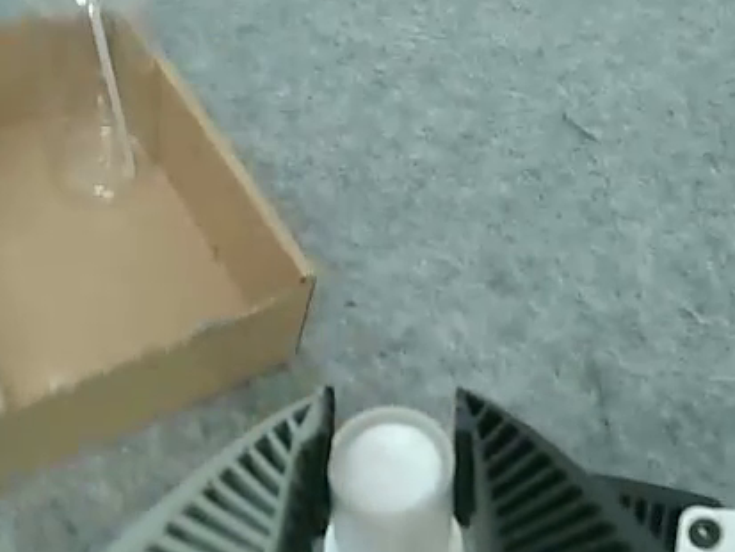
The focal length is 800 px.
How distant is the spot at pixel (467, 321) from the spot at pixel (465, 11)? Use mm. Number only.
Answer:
249
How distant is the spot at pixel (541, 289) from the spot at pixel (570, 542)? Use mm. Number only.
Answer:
354
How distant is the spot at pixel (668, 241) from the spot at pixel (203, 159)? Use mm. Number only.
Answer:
271
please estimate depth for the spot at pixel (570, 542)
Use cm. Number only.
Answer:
9.1
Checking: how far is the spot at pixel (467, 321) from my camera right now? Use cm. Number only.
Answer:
41.8
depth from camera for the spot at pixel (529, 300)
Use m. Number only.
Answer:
0.432
